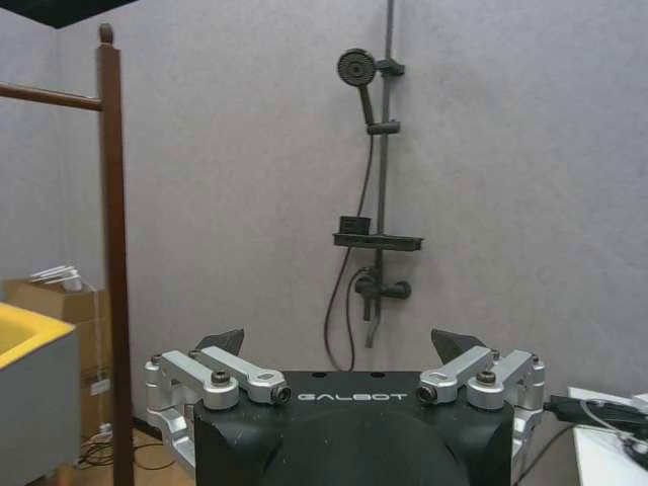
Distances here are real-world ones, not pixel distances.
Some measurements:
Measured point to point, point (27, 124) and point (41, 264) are 0.78 m apart.
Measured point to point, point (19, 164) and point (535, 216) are 2.48 m apart.
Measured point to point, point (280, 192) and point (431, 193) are 0.59 m apart.
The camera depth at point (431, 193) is 1.27 m.
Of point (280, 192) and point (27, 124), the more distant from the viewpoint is point (27, 124).
